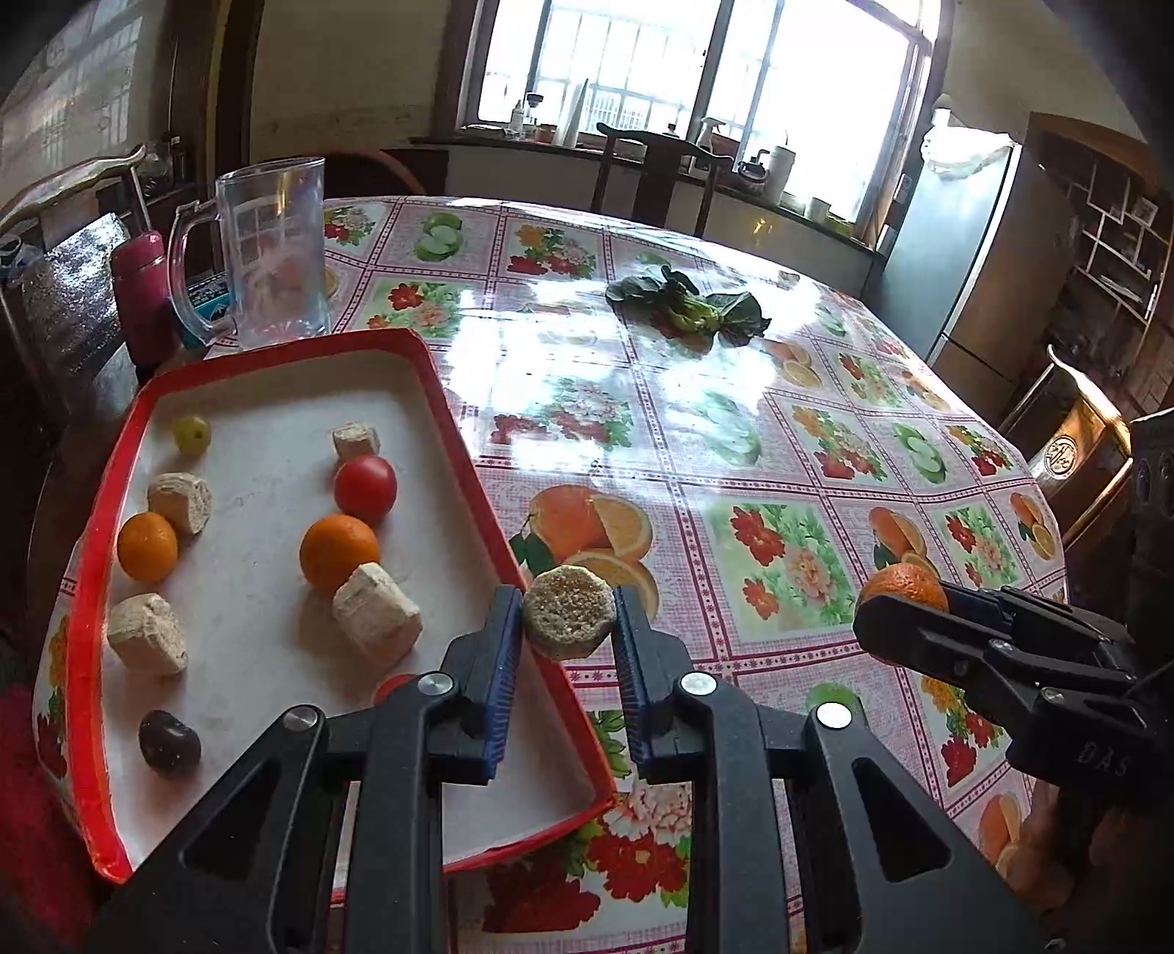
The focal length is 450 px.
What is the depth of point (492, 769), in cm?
6.9
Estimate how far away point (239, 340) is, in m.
0.259
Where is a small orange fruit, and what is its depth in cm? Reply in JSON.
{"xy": [336, 544], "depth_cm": 16.2}
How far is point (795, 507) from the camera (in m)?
0.274
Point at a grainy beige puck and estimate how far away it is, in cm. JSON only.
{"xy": [569, 607], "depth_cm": 10.5}
